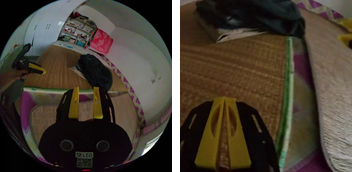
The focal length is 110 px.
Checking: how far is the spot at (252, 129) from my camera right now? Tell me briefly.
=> The camera is 8.2 cm from the spot at (252, 129).
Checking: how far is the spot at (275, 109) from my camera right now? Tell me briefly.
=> The camera is 24.5 cm from the spot at (275, 109).
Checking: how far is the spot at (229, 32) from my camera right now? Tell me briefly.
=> The camera is 35.4 cm from the spot at (229, 32).
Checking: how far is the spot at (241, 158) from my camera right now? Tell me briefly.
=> The camera is 5.9 cm from the spot at (241, 158).
